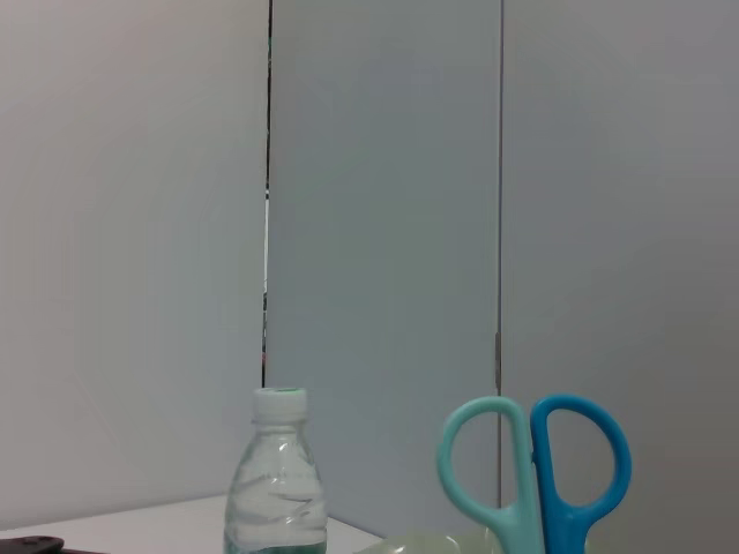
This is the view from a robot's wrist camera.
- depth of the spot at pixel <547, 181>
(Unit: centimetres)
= 56.2
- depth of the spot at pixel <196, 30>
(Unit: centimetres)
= 84.2
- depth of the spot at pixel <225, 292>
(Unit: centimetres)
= 86.1
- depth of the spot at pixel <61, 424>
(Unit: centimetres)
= 74.9
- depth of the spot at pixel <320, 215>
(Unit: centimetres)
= 80.6
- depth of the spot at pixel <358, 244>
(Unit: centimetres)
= 75.0
